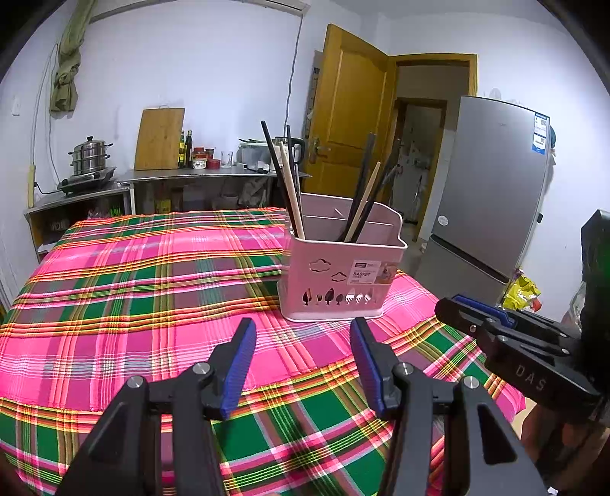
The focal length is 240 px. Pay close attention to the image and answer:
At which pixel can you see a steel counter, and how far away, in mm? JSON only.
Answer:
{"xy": [197, 175], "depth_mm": 1102}

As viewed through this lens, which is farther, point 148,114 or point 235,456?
point 148,114

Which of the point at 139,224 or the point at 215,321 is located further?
the point at 139,224

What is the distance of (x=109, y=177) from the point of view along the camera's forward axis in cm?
97.4

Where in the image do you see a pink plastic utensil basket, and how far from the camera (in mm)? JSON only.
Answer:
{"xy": [336, 282], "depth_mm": 273}

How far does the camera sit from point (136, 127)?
3.543 ft

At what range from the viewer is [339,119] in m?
1.465

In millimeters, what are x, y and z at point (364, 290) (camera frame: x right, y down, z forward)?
(80, 35, 289)

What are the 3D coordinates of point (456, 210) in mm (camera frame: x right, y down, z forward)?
(735, -248, 916)

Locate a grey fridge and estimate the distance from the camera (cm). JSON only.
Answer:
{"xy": [491, 197], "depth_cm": 74.6}

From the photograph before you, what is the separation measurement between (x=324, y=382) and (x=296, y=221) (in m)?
0.164

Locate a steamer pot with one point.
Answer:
[89,155]

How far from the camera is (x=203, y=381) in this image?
0.068m

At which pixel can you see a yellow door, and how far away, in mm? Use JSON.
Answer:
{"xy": [347, 115], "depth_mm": 1475}

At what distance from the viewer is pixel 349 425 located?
16.8cm

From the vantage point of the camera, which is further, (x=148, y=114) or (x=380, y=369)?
(x=148, y=114)

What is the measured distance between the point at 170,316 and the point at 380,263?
264 millimetres

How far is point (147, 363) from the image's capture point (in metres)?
0.185

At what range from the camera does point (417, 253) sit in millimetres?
2507

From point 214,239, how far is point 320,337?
296 mm

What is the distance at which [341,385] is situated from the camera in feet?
0.682

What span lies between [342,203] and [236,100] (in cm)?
158.6

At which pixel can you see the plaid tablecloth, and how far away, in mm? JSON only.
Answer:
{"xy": [134, 298], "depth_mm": 261}
